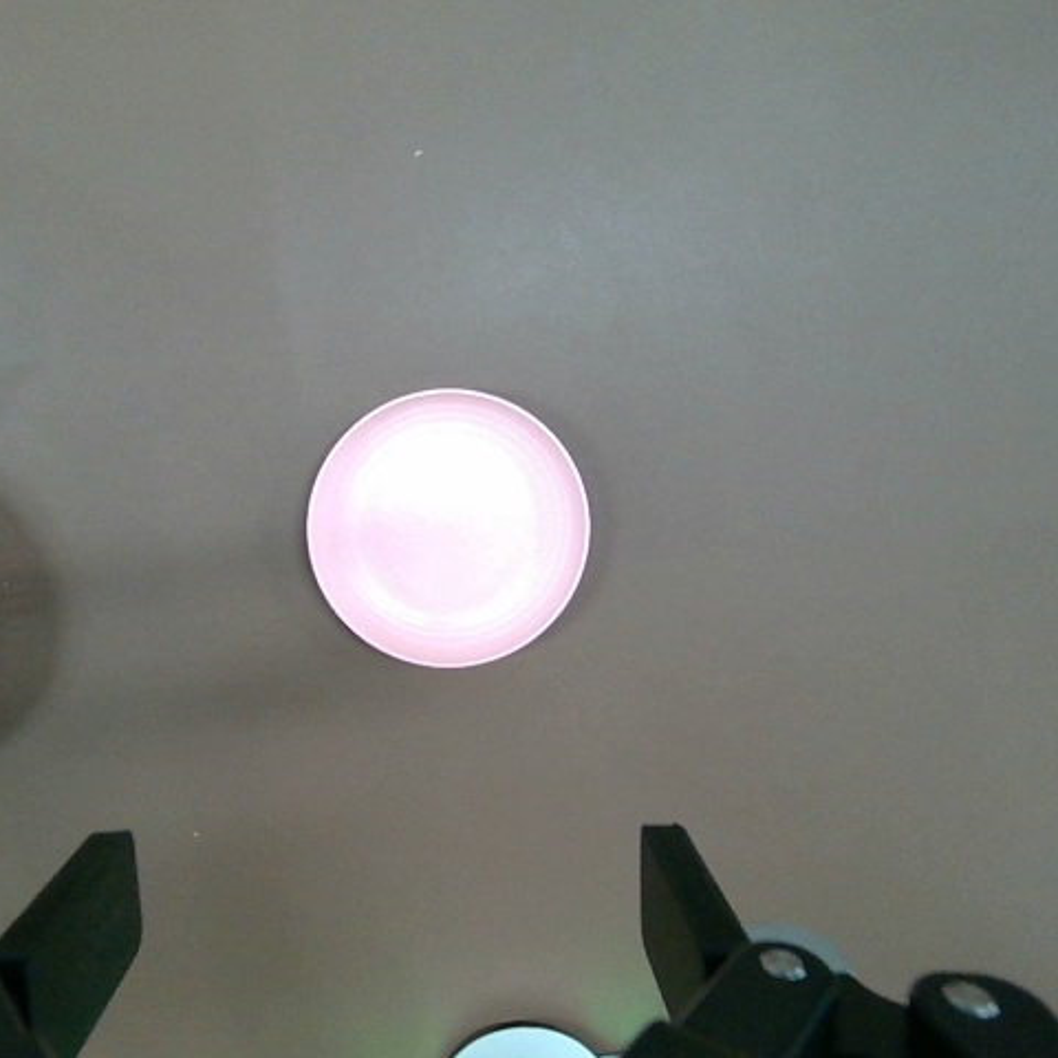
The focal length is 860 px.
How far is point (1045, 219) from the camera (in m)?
0.59
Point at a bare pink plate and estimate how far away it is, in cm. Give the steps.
Location: (448, 505)
Edge pixels: (350, 429), (548, 627)
Size in the image = √((548 − 350)² + (627 − 429)²) = 280 px
Physical size ≈ 19.7 cm
Distance from the camera = focal length × physical size ÷ size in the image = 860 × 19.7 ÷ 280 = 60.5 cm
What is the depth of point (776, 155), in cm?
57.7
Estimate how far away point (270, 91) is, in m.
0.57
